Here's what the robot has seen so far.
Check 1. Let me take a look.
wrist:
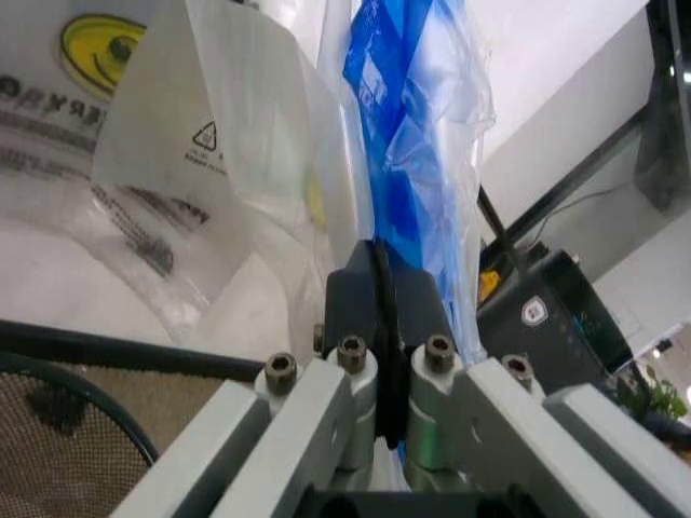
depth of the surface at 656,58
1.070 metres.
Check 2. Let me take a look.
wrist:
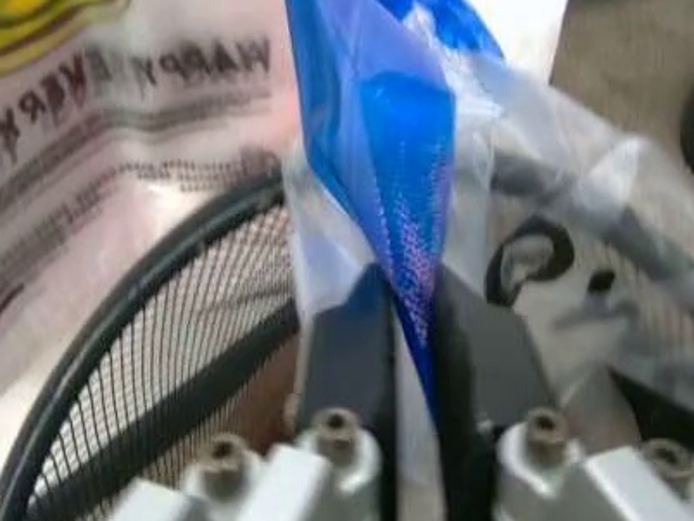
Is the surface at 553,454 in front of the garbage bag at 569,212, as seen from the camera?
Yes.
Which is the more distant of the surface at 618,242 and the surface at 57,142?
The surface at 57,142.
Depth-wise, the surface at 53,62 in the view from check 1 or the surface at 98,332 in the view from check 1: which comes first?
The surface at 53,62 in the view from check 1.
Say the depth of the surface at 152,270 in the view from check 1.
0.377 metres.
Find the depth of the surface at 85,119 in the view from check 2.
0.318 metres.
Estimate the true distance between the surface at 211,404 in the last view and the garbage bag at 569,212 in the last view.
0.445 metres.
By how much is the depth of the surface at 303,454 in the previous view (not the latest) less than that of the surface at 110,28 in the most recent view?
0.227 metres.
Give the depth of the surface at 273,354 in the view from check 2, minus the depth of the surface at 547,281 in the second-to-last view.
-0.090 metres.
